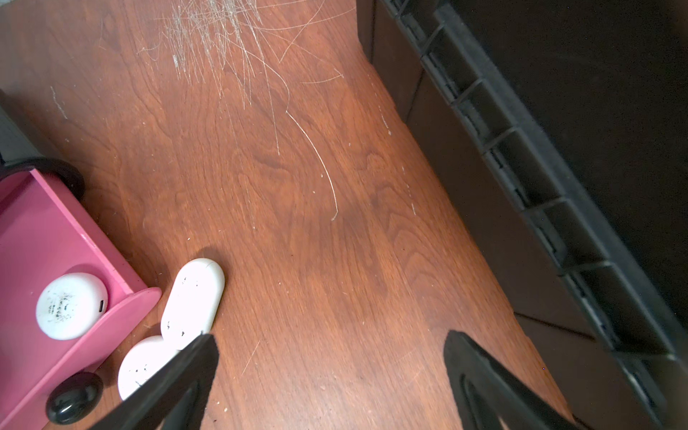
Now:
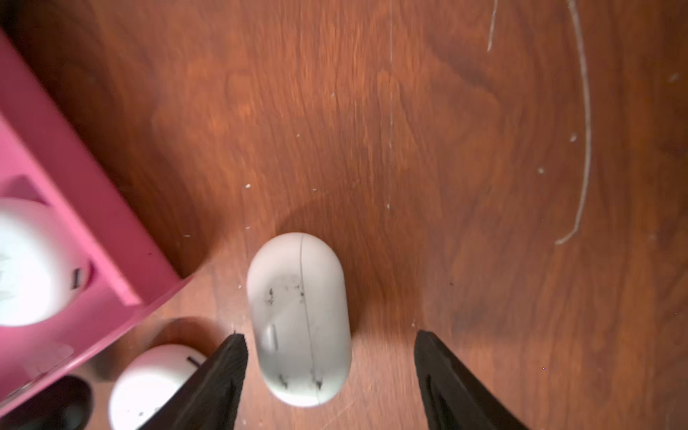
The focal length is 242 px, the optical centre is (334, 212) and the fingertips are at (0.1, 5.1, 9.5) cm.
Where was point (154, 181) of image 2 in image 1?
[143, 251]
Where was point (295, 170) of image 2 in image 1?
[209, 224]
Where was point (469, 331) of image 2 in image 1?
[308, 277]
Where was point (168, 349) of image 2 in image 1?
[151, 338]
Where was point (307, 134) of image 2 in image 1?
[212, 207]
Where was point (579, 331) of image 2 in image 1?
[358, 259]
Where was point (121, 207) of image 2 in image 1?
[126, 263]
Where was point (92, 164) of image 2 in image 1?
[114, 247]
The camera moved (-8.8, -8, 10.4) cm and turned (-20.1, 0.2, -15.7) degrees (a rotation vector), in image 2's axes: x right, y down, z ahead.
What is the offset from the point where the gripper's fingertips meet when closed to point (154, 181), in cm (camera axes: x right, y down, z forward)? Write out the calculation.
Match in image 1: (143, 251)
Lens distortion: small, but non-square pixels can throw off triangulation
Depth ≈ 11.0 cm
Right of the camera = (x - centre x) · depth / focal length = (154 - 334) · 11.0 / 242 = -8.2 cm
Down from the camera = (y - centre y) · depth / focal length = (181 - 212) · 11.0 / 242 = -1.4 cm
Offset = (right, down, depth) - fingertips = (-8.2, -1.4, 11.0) - (0.1, 5.1, 9.5) = (-8.3, -6.5, 1.5) cm
Would closing now pinch that exact spot? no
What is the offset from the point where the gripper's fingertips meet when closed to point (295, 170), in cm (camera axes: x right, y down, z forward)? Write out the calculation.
Match in image 1: (209, 224)
Lens distortion: small
With the camera's turn undone = (209, 224) rotated by (20.1, -0.2, 15.7) degrees = (213, 100)
Parallax in x = 213 - 295 = -82 px
Pixels from centre = 213 - 334 = -121 px
Depth = (focal length · move right - pixels from centre · move ahead) / parallax = (242 · (-8.8) - (-121) · 10.4) / (-82) = (-2129.6 - (-1258.4)) / (-82) = -871.2 / (-82) = 10.6 cm
Right of the camera = (x - centre x) · depth / focal length = (295 - 334) · 10.6 / 242 = -1.7 cm
Down from the camera = (y - centre y) · depth / focal length = (170 - 212) · 10.6 / 242 = -1.8 cm
Offset = (right, down, depth) - fingertips = (-1.7, -1.8, 10.6) - (0.1, 5.1, 9.5) = (-1.8, -6.9, 1.1) cm
Would closing now pinch that exact spot? no
